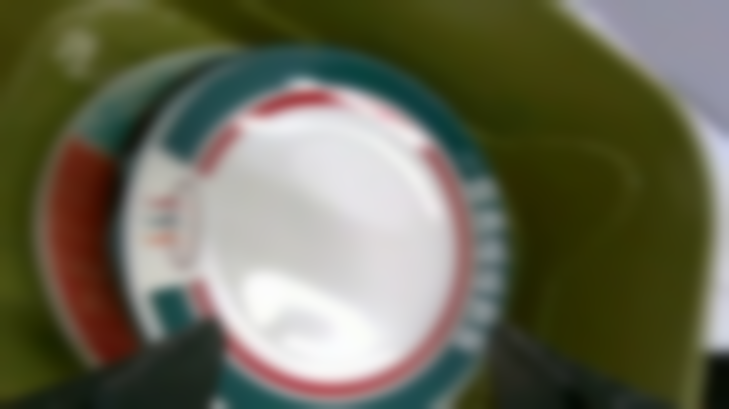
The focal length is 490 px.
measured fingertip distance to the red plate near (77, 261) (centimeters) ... 15.8
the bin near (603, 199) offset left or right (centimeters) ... right: 15.8
